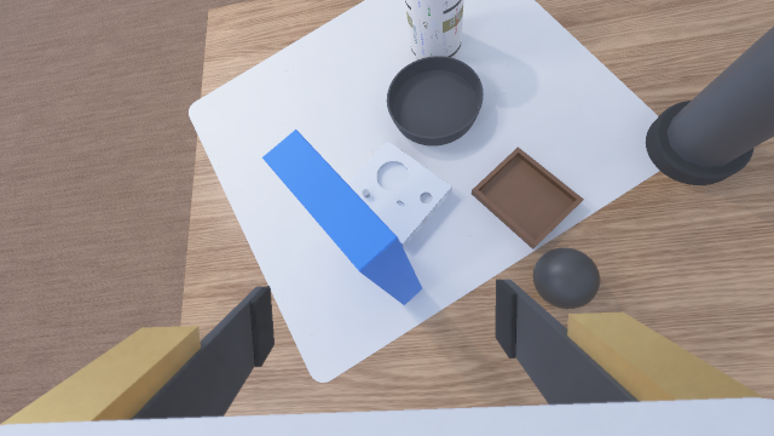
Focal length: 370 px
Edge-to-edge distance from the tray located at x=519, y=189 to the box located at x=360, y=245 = 4.4 inches
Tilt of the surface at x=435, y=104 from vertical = 90 degrees
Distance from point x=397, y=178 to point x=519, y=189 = 5.3 inches
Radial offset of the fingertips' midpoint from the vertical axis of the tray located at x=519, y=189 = 6.9 inches
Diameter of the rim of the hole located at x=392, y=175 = 1.4 inches
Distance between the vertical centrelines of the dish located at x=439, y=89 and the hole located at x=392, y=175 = 4.2 inches
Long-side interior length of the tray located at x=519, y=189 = 3.1 inches
